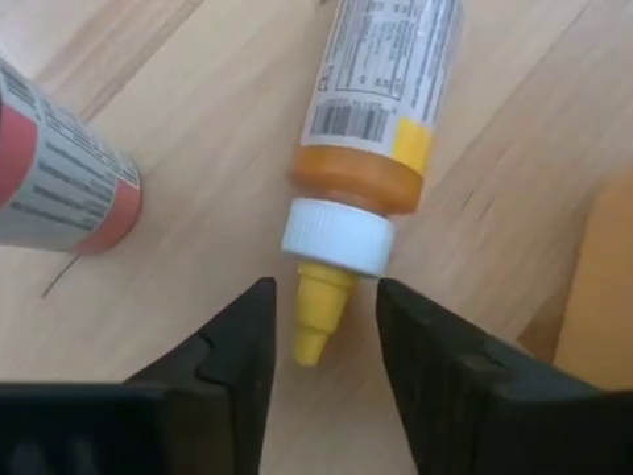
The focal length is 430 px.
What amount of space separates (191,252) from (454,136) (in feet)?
0.291

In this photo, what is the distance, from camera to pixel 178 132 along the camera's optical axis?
0.131 meters

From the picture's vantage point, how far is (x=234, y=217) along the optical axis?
129 mm

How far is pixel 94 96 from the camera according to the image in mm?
131

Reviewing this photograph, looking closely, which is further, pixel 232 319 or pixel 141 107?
pixel 141 107

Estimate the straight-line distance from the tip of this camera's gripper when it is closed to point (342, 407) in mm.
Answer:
35

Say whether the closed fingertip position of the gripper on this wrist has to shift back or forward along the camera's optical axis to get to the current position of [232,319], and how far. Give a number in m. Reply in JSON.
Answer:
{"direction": "back", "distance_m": 0.029}

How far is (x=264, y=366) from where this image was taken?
91 millimetres

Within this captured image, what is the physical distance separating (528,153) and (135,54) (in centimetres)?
12.8

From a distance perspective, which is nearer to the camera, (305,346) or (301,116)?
(305,346)

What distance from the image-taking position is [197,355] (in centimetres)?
6.6

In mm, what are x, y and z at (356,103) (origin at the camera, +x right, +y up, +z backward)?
(9, 32, -103)

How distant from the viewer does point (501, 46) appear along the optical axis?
0.143m

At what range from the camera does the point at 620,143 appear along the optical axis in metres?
0.141

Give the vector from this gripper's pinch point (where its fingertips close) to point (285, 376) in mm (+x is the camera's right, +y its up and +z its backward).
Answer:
(-11, -22, -15)

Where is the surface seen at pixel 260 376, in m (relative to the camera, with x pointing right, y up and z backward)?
(-0.011, -0.028, -0.086)

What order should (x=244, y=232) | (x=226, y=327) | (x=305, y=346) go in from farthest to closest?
(x=244, y=232) > (x=305, y=346) > (x=226, y=327)

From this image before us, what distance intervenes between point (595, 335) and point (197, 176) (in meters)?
0.115

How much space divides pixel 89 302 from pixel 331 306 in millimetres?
73

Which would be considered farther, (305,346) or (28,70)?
(28,70)

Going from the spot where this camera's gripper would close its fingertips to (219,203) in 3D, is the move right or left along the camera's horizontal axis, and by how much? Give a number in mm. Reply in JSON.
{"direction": "left", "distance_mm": 31}

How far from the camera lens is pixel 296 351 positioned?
0.110 m

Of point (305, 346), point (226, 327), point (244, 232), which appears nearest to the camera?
point (226, 327)

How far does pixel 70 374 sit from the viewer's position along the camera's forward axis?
0.120 m

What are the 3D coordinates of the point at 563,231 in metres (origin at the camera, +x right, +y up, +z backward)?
(0.075, 0.002, -0.136)

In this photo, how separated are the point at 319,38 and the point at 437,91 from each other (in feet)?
0.164

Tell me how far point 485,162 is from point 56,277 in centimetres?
13.6
